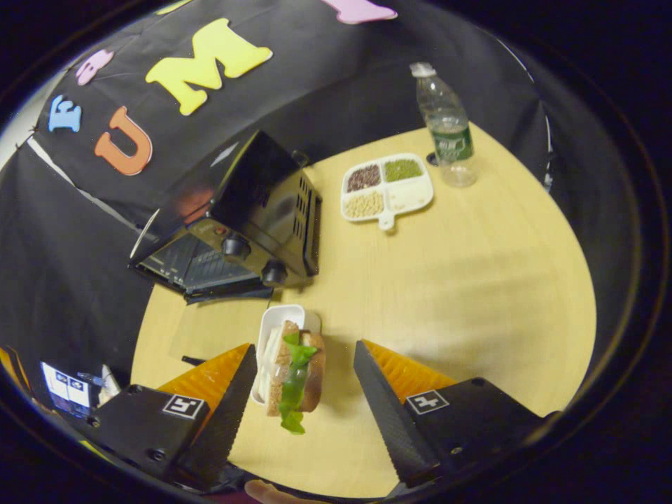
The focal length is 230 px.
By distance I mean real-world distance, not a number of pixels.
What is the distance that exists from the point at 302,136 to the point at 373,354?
24.31 inches

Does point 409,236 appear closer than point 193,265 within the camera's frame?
Yes

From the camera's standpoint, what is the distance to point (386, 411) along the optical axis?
0.07 meters

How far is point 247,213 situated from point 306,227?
4.78 inches

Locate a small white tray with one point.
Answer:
[273,329]

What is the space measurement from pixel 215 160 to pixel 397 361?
423 mm

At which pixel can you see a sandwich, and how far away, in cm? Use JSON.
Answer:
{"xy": [296, 371], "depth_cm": 15.3}

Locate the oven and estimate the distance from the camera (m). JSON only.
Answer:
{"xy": [247, 217], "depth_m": 0.245}

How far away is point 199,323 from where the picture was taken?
16.52 inches

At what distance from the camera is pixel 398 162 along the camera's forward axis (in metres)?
0.37

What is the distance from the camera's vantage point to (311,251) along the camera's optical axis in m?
0.36

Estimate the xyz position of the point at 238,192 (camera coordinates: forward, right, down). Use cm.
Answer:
(24.3, -11.4, -8.3)

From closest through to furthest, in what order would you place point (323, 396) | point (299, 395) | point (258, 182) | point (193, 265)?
point (299, 395) < point (323, 396) < point (258, 182) < point (193, 265)

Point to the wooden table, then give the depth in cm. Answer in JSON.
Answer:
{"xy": [474, 280], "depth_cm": 22.5}

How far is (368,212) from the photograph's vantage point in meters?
0.34

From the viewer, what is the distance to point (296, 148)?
0.58 m

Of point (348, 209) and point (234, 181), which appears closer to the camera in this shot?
point (234, 181)

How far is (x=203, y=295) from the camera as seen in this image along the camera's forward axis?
1.369 feet

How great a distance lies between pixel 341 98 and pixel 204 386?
64.0 cm

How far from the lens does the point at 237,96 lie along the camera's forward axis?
1.387 feet

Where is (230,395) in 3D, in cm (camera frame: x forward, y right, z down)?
(7.3, -4.3, 7.4)

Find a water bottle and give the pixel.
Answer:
(445, 126)
